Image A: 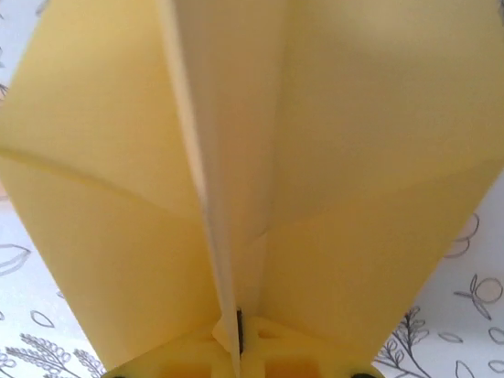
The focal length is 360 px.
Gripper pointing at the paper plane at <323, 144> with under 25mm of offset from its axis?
no

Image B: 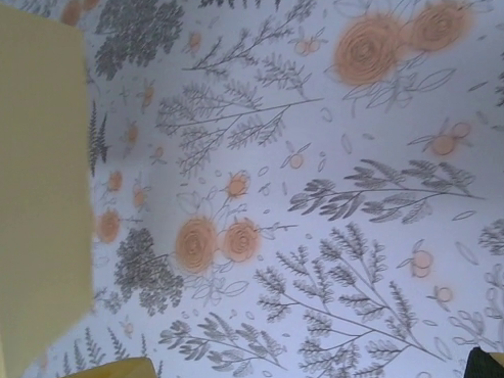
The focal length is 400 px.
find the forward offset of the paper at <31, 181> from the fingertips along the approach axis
131mm

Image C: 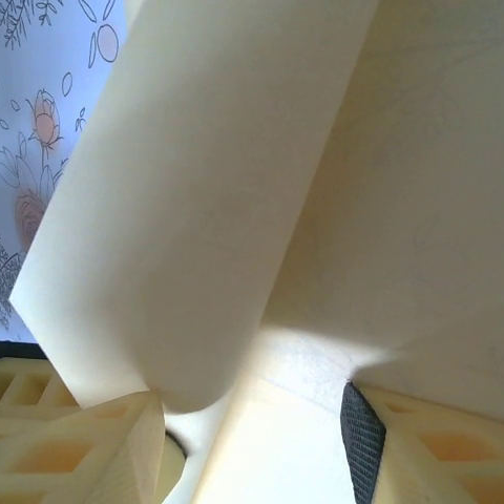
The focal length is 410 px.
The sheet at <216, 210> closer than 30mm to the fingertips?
no

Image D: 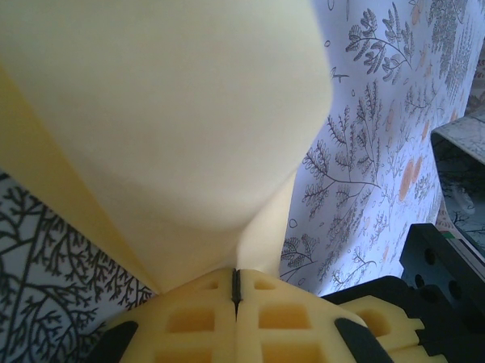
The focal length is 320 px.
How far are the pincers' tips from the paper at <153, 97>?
61mm

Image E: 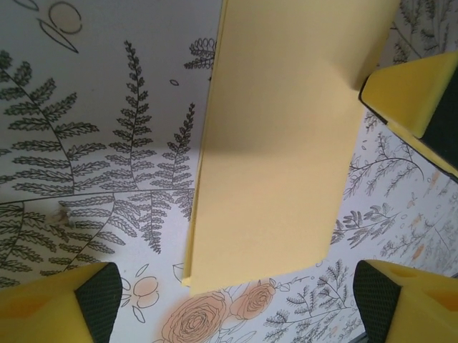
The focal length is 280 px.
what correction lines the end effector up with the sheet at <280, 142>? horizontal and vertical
right by 21mm, up by 27mm

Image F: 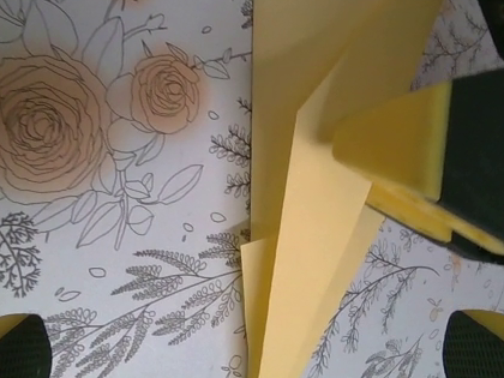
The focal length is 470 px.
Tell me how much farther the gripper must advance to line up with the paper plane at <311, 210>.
80mm

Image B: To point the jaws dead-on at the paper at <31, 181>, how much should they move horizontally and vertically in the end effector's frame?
left by 149mm, up by 2mm

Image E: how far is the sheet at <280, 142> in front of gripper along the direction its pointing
54mm

